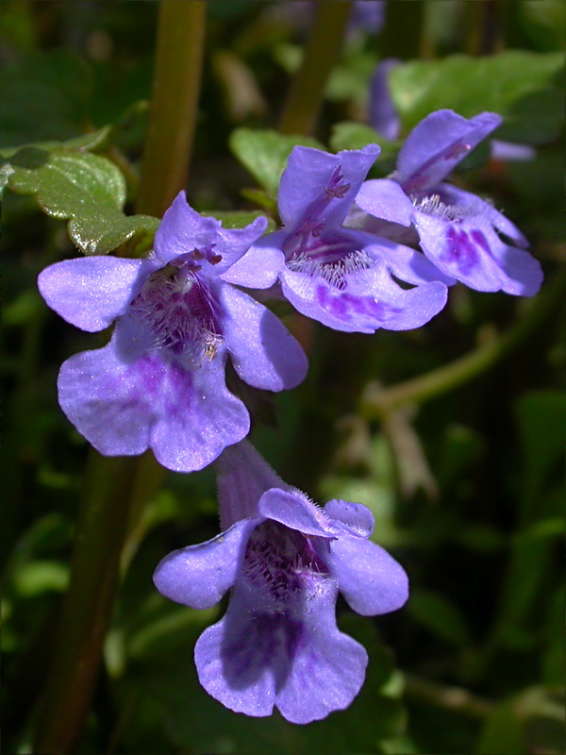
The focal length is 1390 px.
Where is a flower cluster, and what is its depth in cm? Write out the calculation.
Location: (204, 422)
Edge pixels: (204, 686), (341, 153)
Apparent size = √((341 - 204)² + (686 - 153)²) = 550 px
True size ≈ 2.8 cm
Depth = focal length · true size / apparent size = 1390 · 2.8 / 550 = 7.1 cm
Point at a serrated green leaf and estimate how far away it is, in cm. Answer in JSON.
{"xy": [266, 154], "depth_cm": 9.2}
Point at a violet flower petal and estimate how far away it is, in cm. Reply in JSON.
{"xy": [150, 406], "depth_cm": 6.9}
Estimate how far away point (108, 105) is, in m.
0.108
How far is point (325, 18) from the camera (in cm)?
10.8
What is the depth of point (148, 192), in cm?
8.7
